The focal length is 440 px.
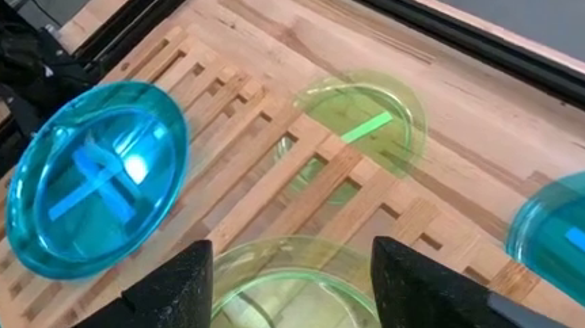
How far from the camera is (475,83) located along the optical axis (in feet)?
1.519

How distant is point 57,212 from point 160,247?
0.333 feet

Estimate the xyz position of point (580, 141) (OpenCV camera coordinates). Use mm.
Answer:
(250, -19, 409)

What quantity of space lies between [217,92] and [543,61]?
31.2 centimetres

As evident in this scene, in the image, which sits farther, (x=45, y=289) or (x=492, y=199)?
(x=492, y=199)

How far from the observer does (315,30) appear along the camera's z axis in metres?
0.560

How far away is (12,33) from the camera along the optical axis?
21.29 inches

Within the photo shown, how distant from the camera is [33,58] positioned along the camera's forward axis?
56.3cm

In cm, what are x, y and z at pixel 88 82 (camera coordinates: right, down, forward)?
(-30.0, -12.1, 62.7)

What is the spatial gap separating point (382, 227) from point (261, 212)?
0.073 m

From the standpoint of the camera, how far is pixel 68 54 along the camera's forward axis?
0.638 meters

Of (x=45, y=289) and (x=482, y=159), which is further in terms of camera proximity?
(x=482, y=159)

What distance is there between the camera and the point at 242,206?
0.277m

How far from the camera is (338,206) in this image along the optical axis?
260 millimetres

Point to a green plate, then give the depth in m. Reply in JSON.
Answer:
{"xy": [354, 114], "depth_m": 0.485}

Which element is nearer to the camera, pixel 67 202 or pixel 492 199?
pixel 67 202

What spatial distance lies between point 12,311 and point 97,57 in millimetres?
461

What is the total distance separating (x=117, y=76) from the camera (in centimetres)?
37.2
